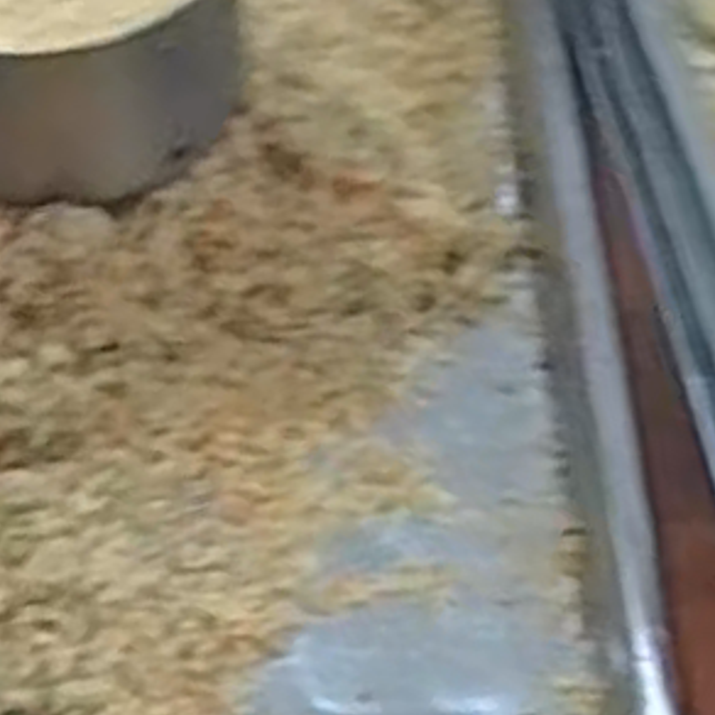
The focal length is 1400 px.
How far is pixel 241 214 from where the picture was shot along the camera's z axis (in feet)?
1.787

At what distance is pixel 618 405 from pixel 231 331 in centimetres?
16.0

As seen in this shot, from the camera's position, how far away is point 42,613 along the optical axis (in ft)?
1.708

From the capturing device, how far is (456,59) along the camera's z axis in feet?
2.332

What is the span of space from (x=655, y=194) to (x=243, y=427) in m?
0.195

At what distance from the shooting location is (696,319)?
1.817 ft

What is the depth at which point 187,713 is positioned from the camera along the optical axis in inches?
19.86

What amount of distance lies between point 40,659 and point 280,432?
5.37 inches

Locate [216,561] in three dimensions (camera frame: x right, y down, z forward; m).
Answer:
(-0.055, 0.080, 0.544)

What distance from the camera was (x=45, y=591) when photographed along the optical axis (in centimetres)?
52.0

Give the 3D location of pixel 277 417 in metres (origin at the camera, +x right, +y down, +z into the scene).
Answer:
(-0.033, 0.025, 0.583)

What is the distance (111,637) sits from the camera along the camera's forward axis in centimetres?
51.9

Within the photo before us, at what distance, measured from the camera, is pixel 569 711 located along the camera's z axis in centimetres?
51.4

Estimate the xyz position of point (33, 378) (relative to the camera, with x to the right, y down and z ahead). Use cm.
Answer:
(-12.3, 0.8, 52.9)

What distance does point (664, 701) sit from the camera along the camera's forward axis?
48.0 centimetres

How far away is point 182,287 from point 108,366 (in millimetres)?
43
